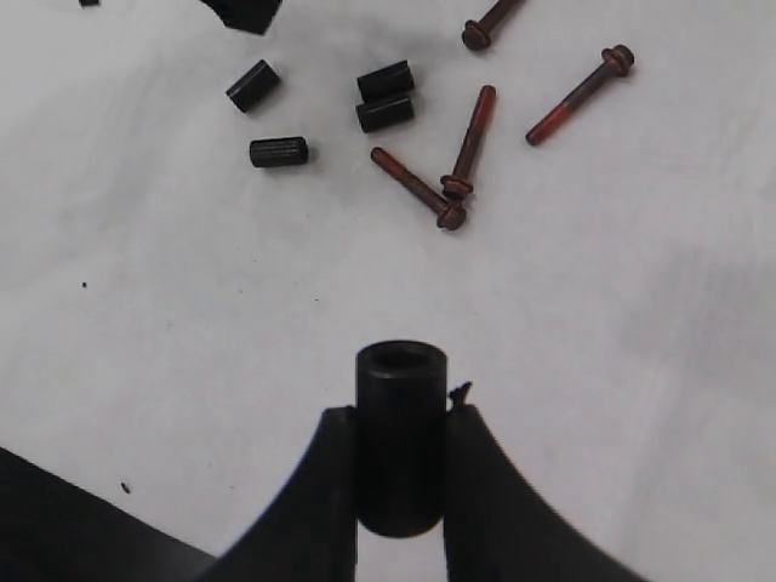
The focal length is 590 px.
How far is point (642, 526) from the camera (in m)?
0.316
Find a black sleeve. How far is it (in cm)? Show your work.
Pixel: (401, 461)
Endpoints: (401, 341), (401, 537)
Size in the image = 537 − 341 = 196 px
Actual size ≈ 3.5 cm
Depth = focal length × actual size ÷ size in the image = 590 × 3.5 ÷ 196 = 10.5 cm
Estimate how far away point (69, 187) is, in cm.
42.5
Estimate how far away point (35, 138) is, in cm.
43.9
